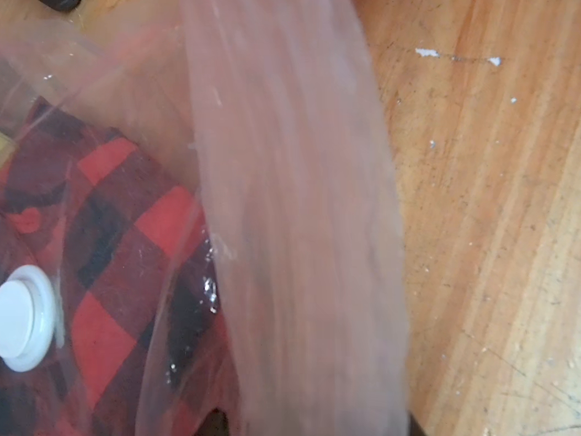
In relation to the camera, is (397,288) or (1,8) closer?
(397,288)

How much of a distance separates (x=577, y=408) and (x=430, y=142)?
0.390 ft

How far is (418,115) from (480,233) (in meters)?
0.063

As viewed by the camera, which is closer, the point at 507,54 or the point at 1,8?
the point at 507,54

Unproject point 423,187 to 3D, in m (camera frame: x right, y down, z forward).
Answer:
(0.065, -0.014, 0.178)

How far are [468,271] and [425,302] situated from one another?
23 mm

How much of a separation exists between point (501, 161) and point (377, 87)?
0.072 metres

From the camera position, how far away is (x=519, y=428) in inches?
5.65

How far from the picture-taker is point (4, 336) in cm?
22.1

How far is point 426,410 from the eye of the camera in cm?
15.8

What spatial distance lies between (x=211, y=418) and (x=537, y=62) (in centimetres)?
19.1

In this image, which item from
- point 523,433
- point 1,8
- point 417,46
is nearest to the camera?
point 523,433

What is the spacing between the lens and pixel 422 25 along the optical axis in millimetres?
195

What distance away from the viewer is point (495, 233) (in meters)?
0.161

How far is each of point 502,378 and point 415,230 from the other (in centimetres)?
6.8

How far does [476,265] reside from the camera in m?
0.161

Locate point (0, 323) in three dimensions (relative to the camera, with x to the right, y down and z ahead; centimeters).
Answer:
(-16.8, 5.8, 22.3)

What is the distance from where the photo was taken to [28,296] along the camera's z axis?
8.77 inches

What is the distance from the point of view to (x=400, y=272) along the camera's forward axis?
17.4 centimetres

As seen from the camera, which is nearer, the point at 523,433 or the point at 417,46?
the point at 523,433

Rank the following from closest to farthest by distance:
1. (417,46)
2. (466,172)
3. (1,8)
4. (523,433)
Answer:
1. (523,433)
2. (466,172)
3. (417,46)
4. (1,8)

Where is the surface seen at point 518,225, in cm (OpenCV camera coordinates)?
(10.0, 0.3, 15.8)

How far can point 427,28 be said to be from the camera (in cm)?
19.3
